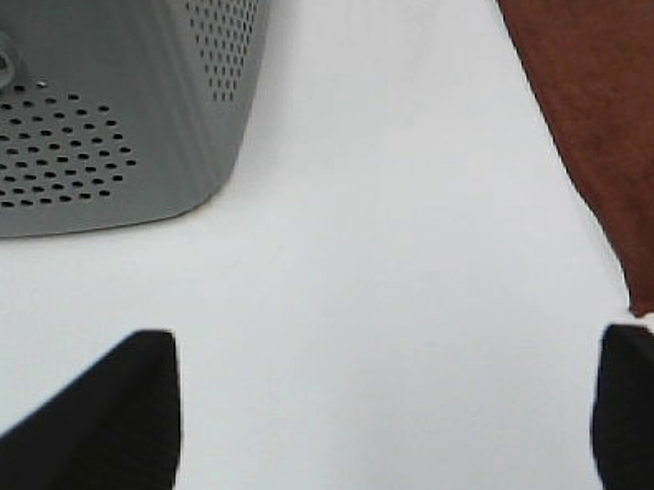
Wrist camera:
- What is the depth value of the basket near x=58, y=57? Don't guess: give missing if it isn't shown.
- About 36.3 centimeters from the camera.
